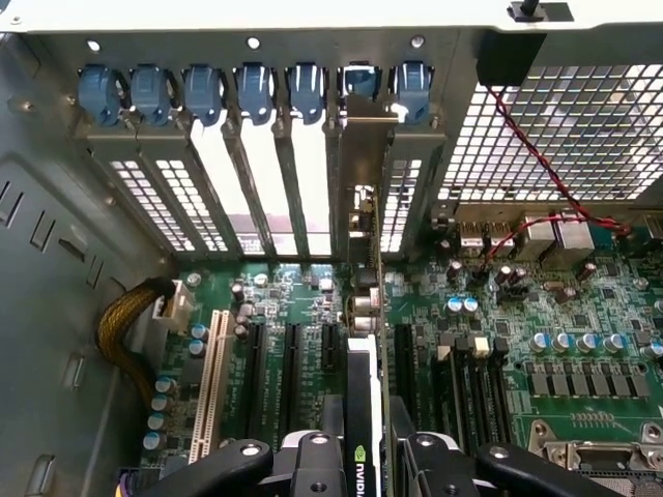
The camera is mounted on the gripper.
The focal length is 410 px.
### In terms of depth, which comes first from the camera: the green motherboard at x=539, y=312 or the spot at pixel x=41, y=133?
the spot at pixel x=41, y=133

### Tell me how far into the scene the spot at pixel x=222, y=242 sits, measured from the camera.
0.239 metres

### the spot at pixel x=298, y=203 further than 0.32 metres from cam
no

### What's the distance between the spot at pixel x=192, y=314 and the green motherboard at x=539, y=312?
0.204 metres

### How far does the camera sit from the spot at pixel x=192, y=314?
0.241 metres

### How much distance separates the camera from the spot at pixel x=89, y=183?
0.177 metres

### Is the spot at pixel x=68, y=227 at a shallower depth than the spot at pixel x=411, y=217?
yes

